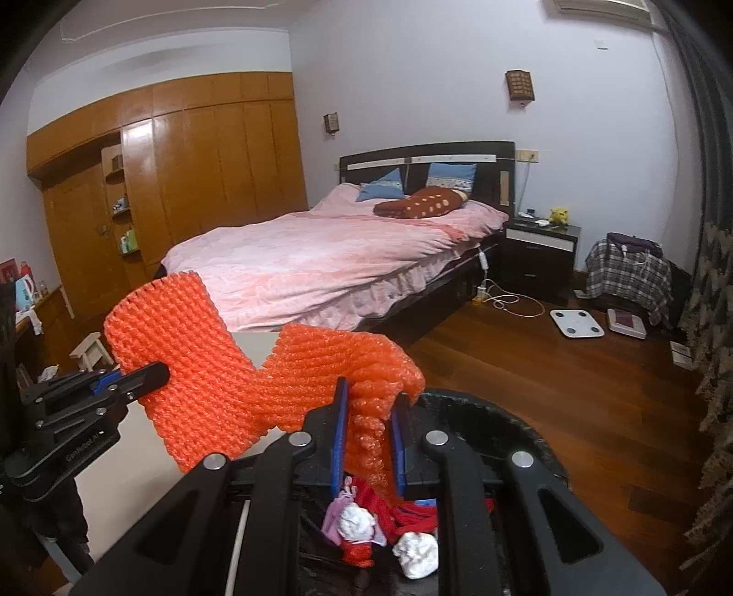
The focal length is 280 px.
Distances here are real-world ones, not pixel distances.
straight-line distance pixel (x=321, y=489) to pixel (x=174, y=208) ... 346.3 centimetres
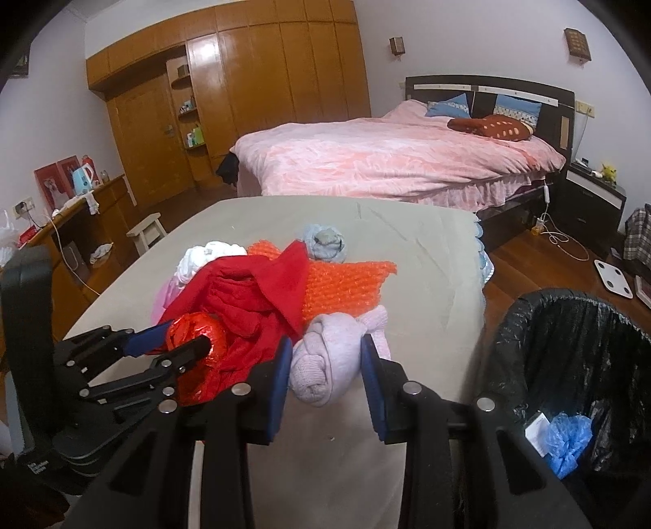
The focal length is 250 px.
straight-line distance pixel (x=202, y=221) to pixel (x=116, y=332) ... 39.7 centimetres
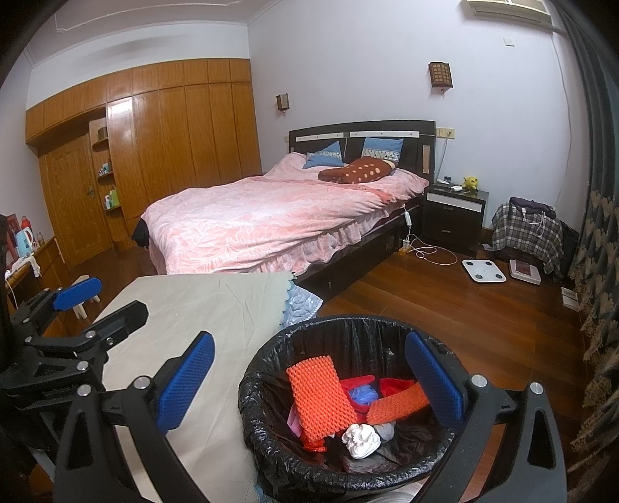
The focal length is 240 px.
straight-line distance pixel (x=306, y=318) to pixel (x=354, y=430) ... 37.9 centimetres
